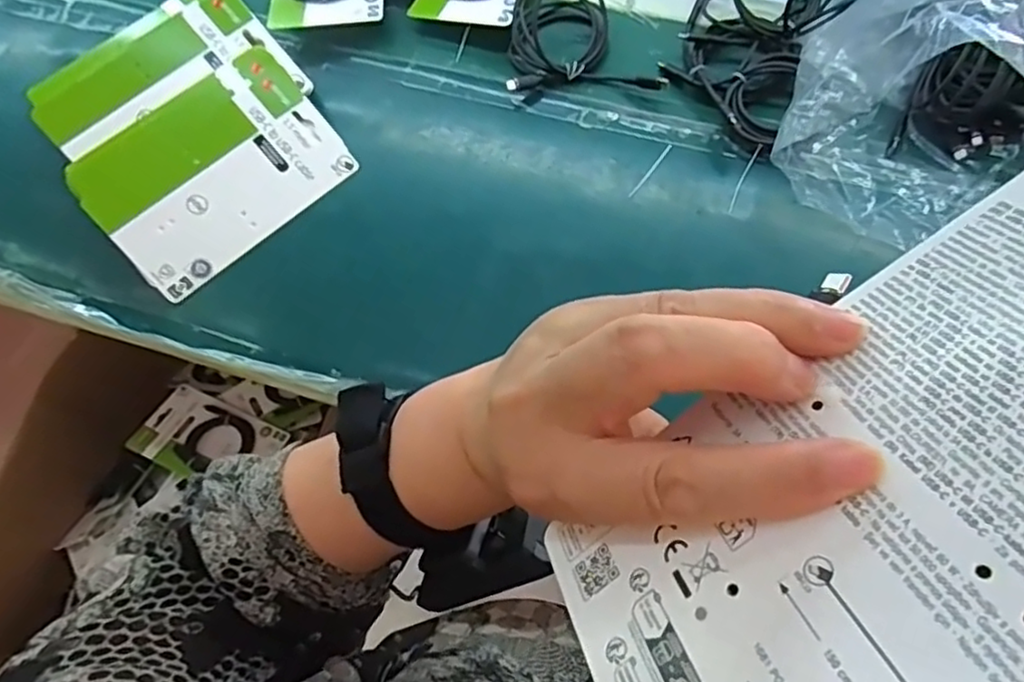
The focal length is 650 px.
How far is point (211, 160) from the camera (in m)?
0.518
